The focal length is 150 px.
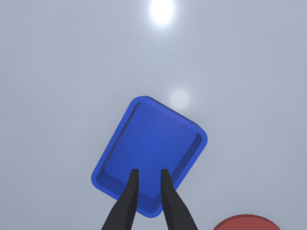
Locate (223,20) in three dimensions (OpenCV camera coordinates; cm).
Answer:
(6.7, -9.0, 14.2)

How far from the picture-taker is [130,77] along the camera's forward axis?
15.7 cm

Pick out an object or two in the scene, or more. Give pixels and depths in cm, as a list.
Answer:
- tray (148, 152): 16.4 cm

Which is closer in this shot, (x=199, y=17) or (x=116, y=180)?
(x=199, y=17)

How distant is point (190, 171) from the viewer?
16.6 centimetres

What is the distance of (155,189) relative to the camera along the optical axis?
0.169 meters

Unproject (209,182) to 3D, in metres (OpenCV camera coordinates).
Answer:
(0.062, 0.075, 0.166)

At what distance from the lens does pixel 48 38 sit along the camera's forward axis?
15.9 centimetres

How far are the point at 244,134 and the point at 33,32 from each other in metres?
0.248

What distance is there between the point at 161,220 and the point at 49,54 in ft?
0.747

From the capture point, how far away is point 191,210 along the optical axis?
0.172 meters

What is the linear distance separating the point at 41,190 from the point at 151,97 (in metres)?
0.180

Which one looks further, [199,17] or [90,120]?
[90,120]

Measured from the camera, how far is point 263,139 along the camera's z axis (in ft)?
0.507

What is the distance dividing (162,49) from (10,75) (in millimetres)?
172

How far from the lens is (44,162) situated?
18.0 cm

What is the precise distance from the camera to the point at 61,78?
0.537 ft
